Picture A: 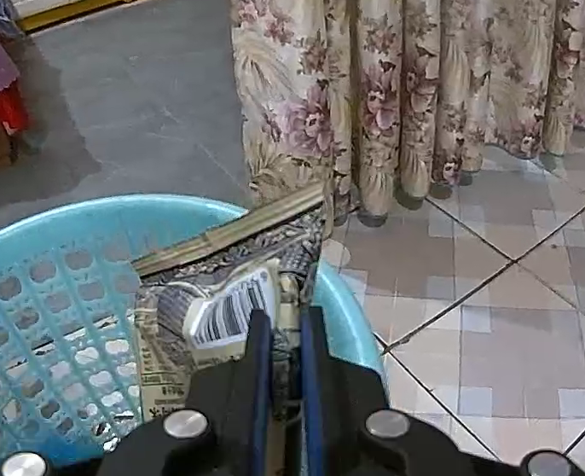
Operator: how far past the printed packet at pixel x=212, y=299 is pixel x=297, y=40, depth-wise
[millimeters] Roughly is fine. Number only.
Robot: 527
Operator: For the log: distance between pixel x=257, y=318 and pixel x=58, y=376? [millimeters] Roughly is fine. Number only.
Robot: 252
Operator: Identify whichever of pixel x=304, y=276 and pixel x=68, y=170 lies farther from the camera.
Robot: pixel x=68, y=170
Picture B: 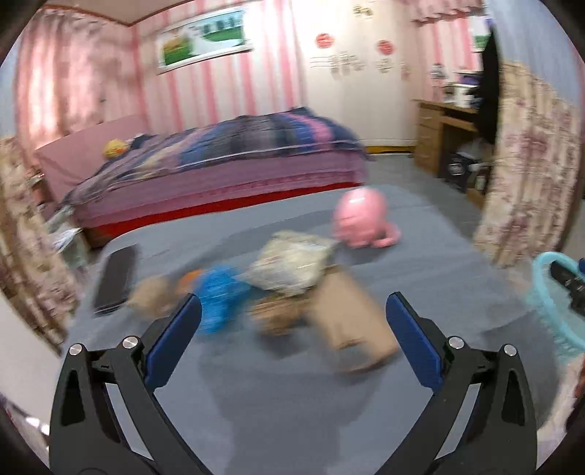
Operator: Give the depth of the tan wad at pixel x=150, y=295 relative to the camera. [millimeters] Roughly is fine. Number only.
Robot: 243
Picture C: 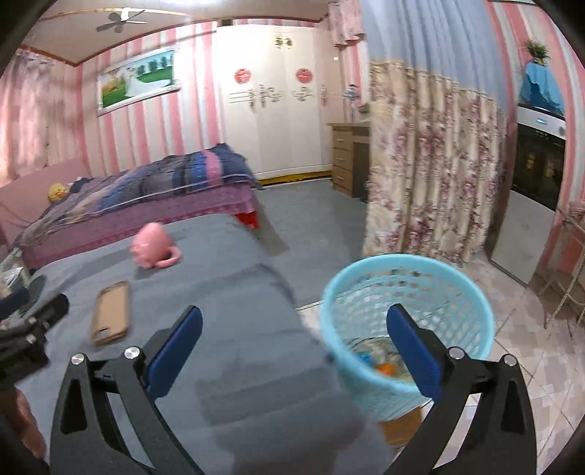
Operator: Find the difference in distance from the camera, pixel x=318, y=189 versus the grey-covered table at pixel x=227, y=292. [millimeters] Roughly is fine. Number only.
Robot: 2126
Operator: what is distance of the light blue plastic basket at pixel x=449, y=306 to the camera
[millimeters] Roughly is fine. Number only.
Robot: 307
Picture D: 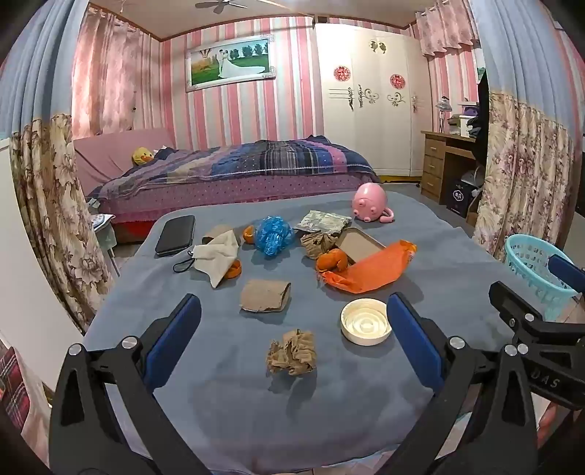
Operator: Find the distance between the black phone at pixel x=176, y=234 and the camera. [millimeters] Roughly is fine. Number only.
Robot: 450
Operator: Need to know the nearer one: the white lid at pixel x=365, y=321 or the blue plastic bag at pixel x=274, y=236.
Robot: white lid
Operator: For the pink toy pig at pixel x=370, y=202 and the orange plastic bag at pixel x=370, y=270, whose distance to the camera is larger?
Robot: pink toy pig
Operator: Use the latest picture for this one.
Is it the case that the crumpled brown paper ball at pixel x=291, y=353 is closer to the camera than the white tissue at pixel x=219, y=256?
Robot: Yes.
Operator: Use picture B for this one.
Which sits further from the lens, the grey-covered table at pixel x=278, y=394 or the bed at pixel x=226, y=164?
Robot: bed
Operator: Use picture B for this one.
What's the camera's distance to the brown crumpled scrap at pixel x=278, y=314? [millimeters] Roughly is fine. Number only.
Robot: 218
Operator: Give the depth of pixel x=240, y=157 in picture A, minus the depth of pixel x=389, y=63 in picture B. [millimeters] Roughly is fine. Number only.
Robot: -705
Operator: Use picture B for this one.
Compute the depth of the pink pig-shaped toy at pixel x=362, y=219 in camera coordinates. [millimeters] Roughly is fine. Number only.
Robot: 317
